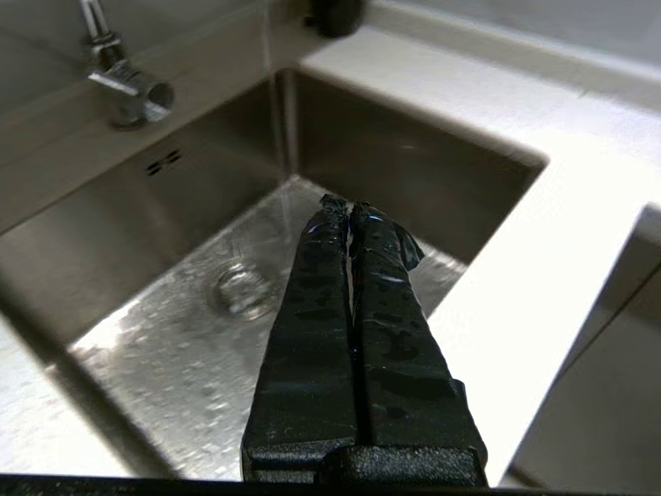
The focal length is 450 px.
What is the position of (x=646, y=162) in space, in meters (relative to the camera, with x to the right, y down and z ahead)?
(0.350, -0.095, 0.519)

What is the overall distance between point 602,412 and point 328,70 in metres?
0.679

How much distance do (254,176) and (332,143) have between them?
5.39 inches

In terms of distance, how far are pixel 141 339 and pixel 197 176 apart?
23.9 cm

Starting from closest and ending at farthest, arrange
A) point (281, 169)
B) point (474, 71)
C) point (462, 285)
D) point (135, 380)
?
point (462, 285) → point (135, 380) → point (474, 71) → point (281, 169)

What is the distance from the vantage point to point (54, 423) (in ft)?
1.025

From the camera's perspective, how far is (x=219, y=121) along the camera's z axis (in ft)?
2.048

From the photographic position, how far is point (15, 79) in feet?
1.608

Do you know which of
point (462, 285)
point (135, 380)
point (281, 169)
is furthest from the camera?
point (281, 169)

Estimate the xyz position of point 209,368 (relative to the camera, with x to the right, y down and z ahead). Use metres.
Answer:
(-0.155, 0.156, 0.570)

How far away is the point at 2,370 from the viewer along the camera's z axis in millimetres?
341

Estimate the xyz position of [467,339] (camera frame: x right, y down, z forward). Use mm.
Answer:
(110, 74, 364)

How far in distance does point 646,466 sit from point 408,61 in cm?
73.3

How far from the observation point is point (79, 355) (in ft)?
1.857

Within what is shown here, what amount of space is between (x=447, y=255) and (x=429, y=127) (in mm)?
204

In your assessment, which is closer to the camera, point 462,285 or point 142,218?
point 462,285

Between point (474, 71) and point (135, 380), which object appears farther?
point (474, 71)

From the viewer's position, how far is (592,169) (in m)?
0.510

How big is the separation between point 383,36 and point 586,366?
1.948 ft

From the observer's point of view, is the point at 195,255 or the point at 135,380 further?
the point at 195,255

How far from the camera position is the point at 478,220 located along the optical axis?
62.5 centimetres

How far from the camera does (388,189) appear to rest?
0.698 meters

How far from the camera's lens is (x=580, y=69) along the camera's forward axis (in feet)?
1.976
